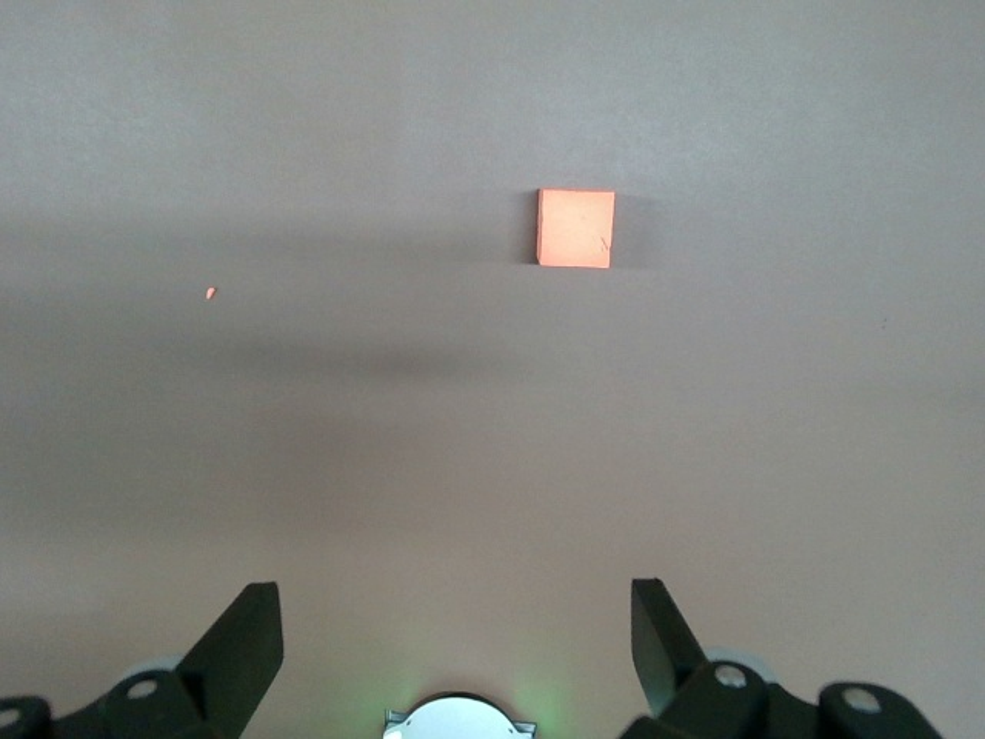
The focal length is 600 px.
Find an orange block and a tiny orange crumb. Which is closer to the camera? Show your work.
Orange block: pixel (574, 230), depth ≈ 49.4 cm
Tiny orange crumb: pixel (211, 294), depth ≈ 57.6 cm
Compare the depths: 49.4 < 57.6
Closer to the camera: orange block
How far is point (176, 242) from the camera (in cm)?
56.2
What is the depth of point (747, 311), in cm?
56.6
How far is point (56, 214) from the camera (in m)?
0.558
